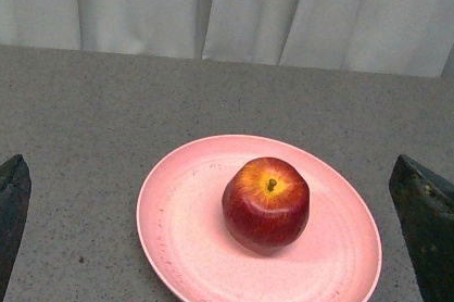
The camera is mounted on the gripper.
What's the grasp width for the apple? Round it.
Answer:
Roughly 0.08 m.
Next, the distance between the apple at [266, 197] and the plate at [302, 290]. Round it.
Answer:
Roughly 0.09 m.
